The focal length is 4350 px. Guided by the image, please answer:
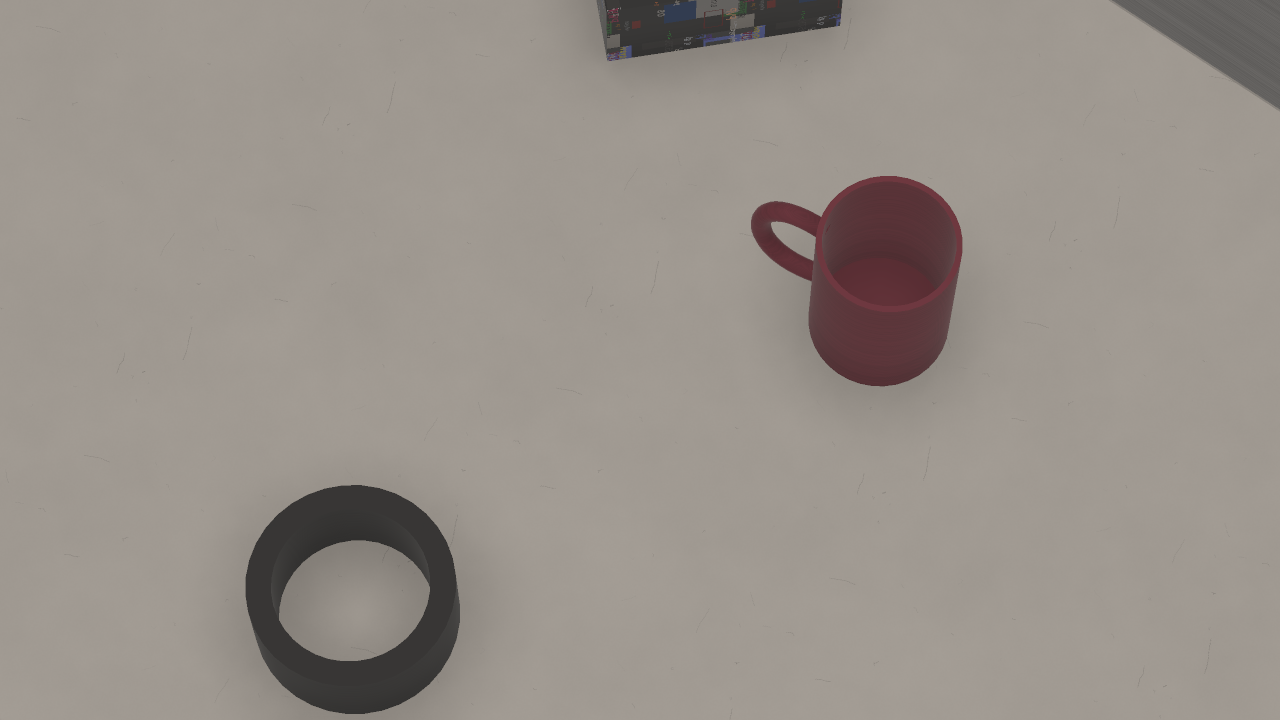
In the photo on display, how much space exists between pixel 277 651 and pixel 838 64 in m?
0.428

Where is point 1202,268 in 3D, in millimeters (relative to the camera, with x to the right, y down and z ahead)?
(282, -46, 2183)

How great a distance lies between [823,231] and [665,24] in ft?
0.560

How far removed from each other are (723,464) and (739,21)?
0.755 feet

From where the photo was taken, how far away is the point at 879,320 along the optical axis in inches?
81.75

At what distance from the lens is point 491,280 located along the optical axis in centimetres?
218.1

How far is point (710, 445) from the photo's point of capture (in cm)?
215.0

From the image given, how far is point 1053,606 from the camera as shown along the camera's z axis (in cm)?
212.1

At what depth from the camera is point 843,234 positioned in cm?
213.5

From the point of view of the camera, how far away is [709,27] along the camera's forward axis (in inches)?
86.78

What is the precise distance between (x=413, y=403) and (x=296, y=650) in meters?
0.158

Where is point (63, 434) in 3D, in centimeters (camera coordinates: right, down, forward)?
(-28.5, 3.7, 215.3)

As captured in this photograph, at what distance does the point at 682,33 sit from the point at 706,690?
340 mm

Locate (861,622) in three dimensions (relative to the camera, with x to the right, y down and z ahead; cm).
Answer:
(10.8, 12.8, 211.8)

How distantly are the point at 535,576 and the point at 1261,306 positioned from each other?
38.8 cm

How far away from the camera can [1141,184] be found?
2199 mm

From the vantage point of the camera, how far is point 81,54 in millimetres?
2225

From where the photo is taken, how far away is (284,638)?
2.066m
